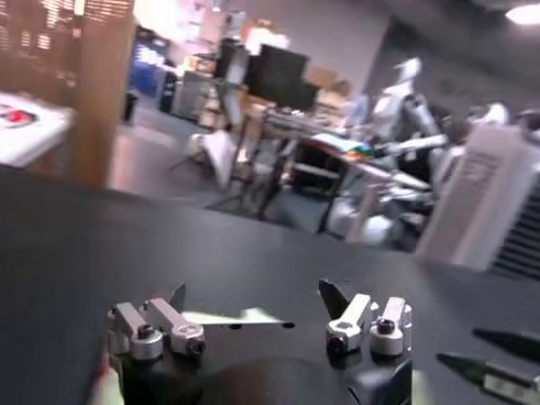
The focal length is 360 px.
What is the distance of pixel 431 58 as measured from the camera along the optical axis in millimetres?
7346

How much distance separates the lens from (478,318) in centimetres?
60.4

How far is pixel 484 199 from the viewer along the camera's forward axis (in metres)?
1.36

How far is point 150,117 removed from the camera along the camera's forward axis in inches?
213.30

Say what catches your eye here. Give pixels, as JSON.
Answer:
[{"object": "shirt", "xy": [230, 320]}]

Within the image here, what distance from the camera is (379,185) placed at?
1866mm

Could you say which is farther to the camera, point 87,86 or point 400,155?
point 400,155

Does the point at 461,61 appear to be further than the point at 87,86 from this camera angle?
Yes

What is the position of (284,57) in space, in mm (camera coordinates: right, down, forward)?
(82, -878, 2211)

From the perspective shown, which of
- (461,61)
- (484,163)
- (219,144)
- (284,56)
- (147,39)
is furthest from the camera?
(461,61)

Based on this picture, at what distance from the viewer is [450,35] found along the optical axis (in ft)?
23.43

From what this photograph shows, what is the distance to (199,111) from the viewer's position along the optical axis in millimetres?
6012

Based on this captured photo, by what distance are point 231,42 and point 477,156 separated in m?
2.24

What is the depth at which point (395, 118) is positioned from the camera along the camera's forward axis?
2.92 m

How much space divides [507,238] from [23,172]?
1.45 meters

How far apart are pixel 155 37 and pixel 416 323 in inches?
271.26

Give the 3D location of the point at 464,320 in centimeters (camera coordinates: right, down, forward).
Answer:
(30.1, 18.4, 58.3)

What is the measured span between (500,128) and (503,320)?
1.01m
